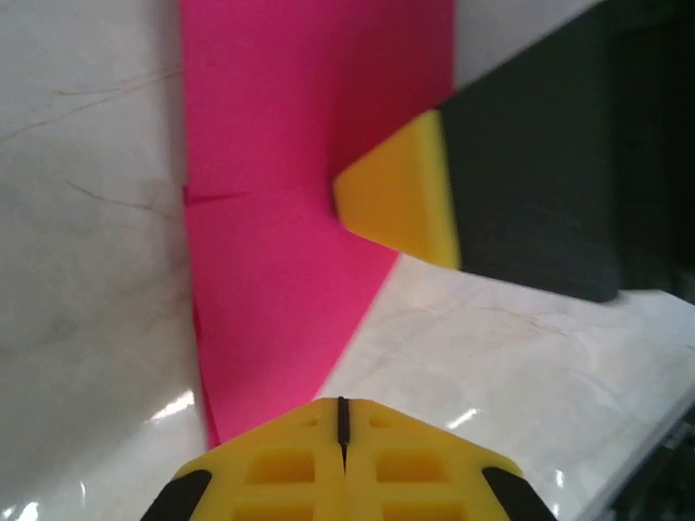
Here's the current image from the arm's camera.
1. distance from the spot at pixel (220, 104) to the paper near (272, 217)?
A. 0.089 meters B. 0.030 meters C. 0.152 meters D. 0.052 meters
B.
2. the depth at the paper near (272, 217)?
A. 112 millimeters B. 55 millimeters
A.
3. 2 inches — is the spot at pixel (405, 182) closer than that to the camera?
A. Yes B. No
B.
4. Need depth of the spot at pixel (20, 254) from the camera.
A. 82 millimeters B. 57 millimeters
A.
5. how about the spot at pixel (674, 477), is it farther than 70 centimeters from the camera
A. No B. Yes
A.
